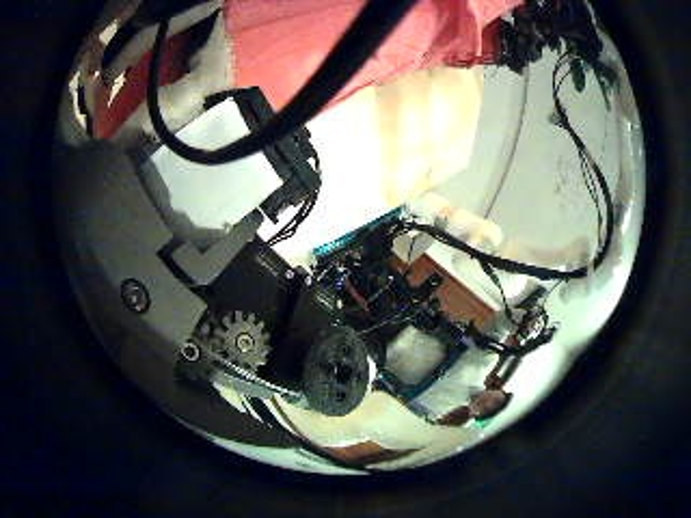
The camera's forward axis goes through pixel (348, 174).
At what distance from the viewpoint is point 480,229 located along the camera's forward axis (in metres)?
0.345

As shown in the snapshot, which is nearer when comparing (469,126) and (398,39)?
(398,39)

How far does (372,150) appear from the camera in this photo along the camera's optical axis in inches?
12.01

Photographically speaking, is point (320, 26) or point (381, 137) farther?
point (381, 137)

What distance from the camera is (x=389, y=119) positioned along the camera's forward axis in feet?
0.973

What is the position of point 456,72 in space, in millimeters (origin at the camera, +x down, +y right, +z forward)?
(-288, 305, 354)

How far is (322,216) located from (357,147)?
0.478 feet

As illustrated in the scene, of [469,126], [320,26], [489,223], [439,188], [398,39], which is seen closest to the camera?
[320,26]

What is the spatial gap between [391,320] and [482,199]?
1182 mm

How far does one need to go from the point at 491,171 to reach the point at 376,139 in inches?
43.49

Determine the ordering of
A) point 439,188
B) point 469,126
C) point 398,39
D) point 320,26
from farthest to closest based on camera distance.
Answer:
1. point 439,188
2. point 469,126
3. point 398,39
4. point 320,26

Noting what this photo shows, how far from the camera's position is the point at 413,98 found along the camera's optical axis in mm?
307

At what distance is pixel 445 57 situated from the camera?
0.280 meters

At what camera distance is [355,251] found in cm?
52.0

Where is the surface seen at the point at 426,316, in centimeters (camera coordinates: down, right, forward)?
(29.5, 16.4, 24.8)

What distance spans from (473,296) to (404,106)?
1944 millimetres

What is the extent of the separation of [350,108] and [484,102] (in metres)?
1.078

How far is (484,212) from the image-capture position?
1.000m

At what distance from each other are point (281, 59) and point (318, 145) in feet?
0.425

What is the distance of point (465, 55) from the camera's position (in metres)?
0.270

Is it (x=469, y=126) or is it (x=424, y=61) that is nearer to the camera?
(x=424, y=61)

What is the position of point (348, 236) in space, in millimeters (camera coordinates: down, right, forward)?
(176, 2, 450)

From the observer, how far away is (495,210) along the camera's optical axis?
920 mm
